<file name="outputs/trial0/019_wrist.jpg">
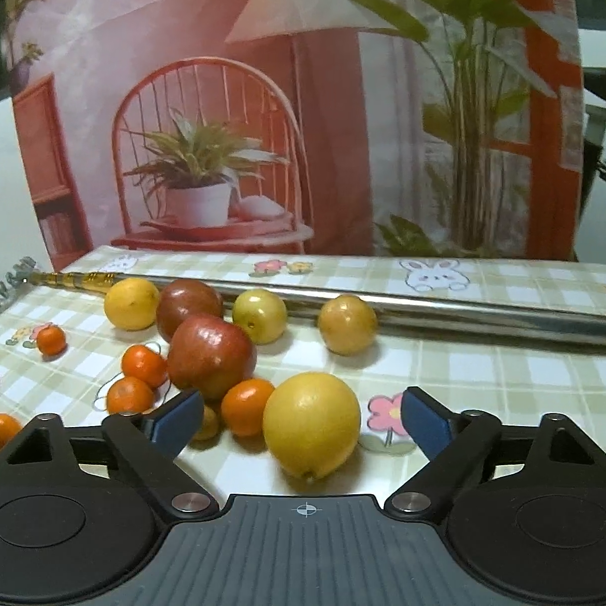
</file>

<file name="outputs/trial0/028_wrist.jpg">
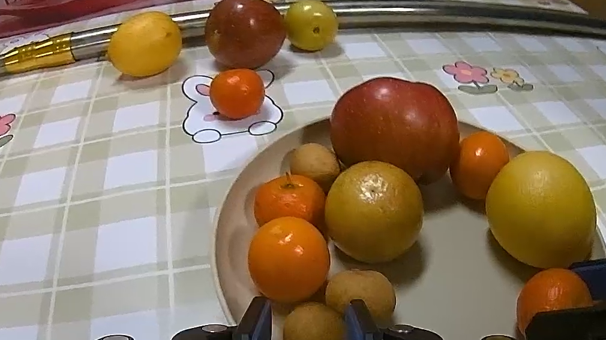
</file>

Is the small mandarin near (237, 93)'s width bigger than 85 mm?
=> no
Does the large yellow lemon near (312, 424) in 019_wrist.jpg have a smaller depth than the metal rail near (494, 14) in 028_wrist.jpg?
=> yes
